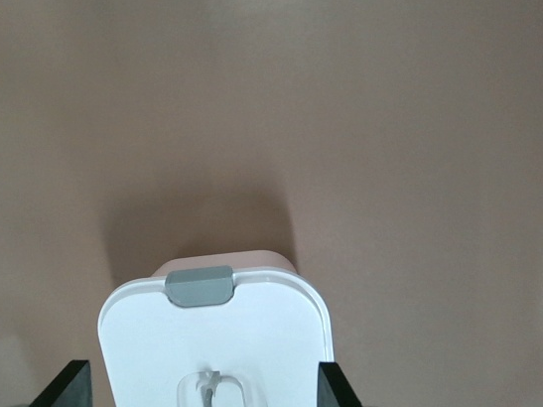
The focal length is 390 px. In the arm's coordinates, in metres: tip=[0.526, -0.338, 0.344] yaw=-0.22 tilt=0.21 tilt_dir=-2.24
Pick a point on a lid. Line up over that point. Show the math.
Lid: pixel (212, 350)
Where the gripper would land: (244, 211)
Error right in the picture: about -0.025 m
Error up in the picture: about -0.110 m
Picture right, in the arm's axes = (cos(yaw), sin(yaw)) = (cos(-0.22), sin(-0.22)) = (0.976, -0.218)
Picture up, in the arm's axes = (-sin(yaw), cos(yaw)) = (0.218, 0.976)
Move = error right * picture right + error up * picture up = -0.025 * (0.976, -0.218) + (-0.110) * (0.218, 0.976) = (-0.048, -0.102) m
Goal = tip + move = (0.526, -0.338) + (-0.048, -0.102) = (0.478, -0.440) m
Length of the move = sqrt((-0.048)^2 + (-0.102)^2) = 0.113 m
Already lined up (within 0.02 m)? 0.113 >= 0.02, so no
